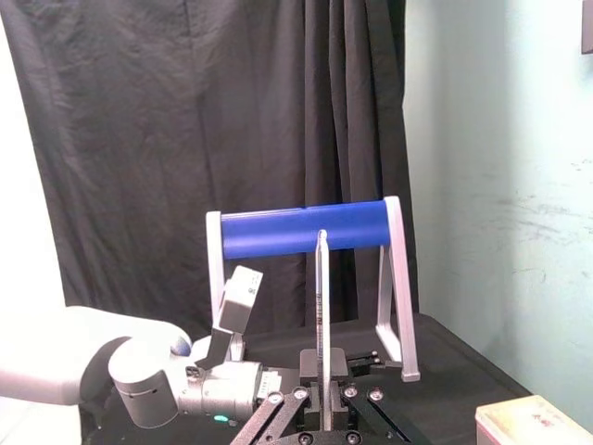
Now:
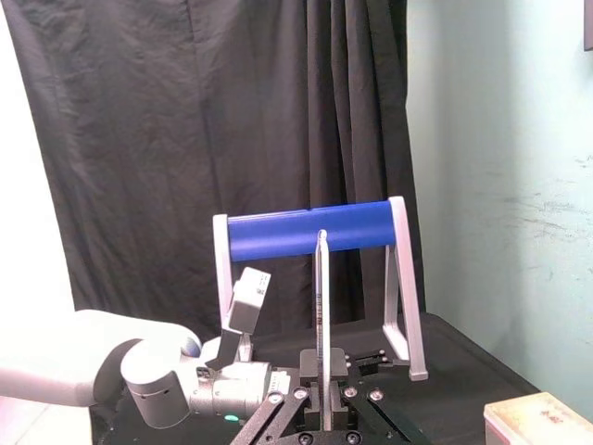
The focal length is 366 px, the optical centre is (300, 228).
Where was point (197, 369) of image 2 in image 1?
[187, 368]
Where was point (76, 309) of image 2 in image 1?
[66, 305]
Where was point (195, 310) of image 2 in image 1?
[188, 307]
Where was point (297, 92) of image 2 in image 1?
[294, 89]
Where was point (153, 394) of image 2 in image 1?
[141, 393]
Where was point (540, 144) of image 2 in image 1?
[536, 146]
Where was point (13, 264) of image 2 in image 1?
[3, 258]
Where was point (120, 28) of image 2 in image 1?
[116, 21]
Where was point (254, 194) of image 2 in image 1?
[249, 191]
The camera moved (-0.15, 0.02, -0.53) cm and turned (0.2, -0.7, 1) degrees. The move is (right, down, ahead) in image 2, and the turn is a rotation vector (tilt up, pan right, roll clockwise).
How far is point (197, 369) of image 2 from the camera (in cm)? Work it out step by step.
In image 1: (187, 368)
Lens distortion: small
With the camera's turn undone = (187, 368) rotated by (-0.2, 0.7, -1) degrees = (194, 371)
Parallax in x = 194 - 197 = -3 px, too small to triangulate
Depth by eye ~ 35.4 cm
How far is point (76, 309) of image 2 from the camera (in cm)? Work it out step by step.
In image 1: (66, 305)
Lens distortion: small
With the camera's turn undone = (66, 305) rotated by (-0.2, 0.7, -1) degrees = (73, 310)
Parallax in x = 73 - 76 = -3 px, too small to triangulate
Depth by eye ~ 144.2 cm
